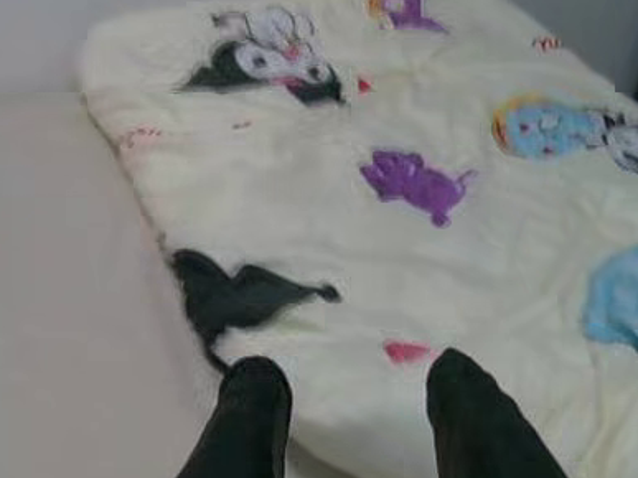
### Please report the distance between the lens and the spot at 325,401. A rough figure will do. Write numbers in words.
Forty-five centimetres.

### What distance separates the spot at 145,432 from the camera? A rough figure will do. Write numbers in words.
Fifty centimetres.

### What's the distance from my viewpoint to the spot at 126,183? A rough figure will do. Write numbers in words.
Seventy-five centimetres.

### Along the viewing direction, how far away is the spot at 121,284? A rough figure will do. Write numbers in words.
Sixty-two centimetres.

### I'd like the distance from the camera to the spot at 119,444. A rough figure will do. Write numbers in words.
Forty-nine centimetres.

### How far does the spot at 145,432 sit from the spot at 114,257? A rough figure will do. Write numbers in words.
Twenty-one centimetres.

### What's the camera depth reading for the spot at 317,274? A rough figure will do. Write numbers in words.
Fifty-six centimetres.

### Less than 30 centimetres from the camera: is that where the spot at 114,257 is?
No.

